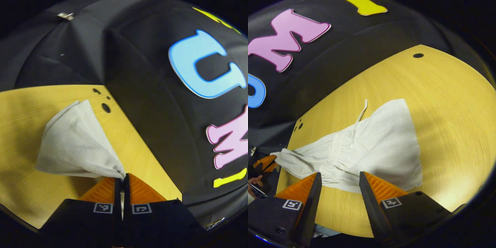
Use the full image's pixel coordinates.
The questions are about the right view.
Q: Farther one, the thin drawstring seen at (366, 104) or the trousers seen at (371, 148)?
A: the thin drawstring
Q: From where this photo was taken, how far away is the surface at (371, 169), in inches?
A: ~8.4 in
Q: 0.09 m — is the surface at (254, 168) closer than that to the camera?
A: nope
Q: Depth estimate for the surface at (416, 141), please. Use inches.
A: ~8.3 in
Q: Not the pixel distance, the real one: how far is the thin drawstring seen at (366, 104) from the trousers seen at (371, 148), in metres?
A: ~0.195 m
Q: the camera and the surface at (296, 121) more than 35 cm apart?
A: yep
